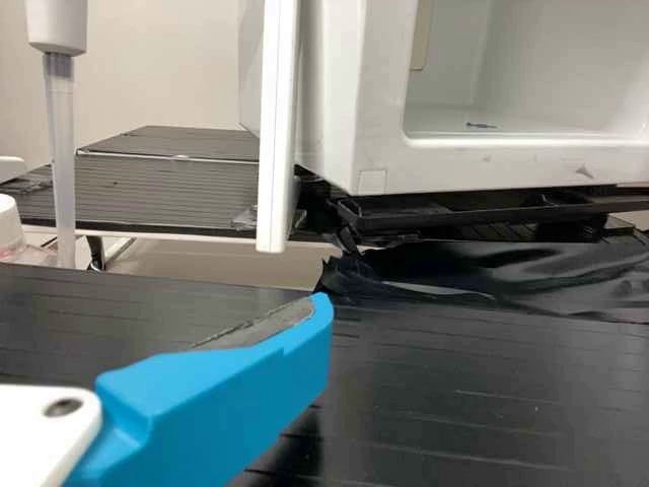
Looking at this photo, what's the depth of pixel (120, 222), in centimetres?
Close to 37.9 centimetres.

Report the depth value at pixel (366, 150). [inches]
Maybe 11.1 inches.

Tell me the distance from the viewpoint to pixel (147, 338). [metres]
0.231 metres from the camera.

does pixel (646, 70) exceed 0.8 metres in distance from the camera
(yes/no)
No.

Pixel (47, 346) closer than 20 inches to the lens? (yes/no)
Yes.

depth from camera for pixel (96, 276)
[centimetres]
Depth: 28.8 centimetres.

